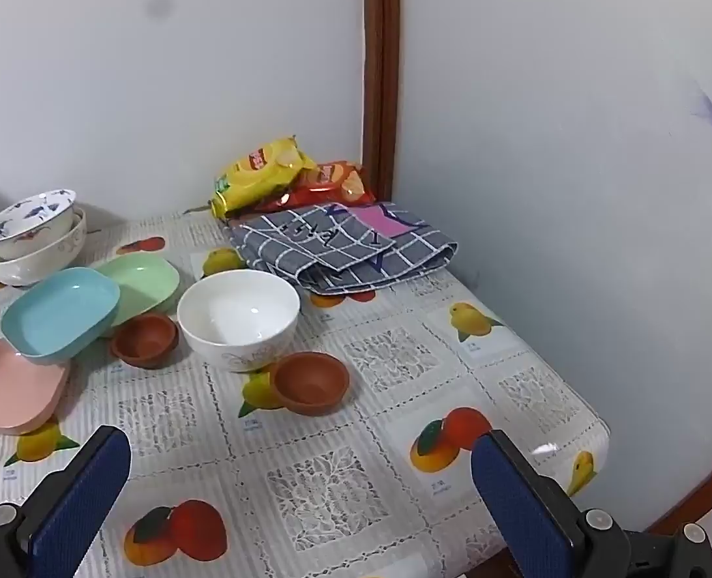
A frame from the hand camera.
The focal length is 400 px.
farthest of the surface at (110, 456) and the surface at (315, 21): The surface at (315, 21).
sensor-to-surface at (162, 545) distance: 22.8 cm.
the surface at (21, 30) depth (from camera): 38.2 cm.
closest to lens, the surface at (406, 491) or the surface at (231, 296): The surface at (406, 491).
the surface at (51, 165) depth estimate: 53.3 cm.
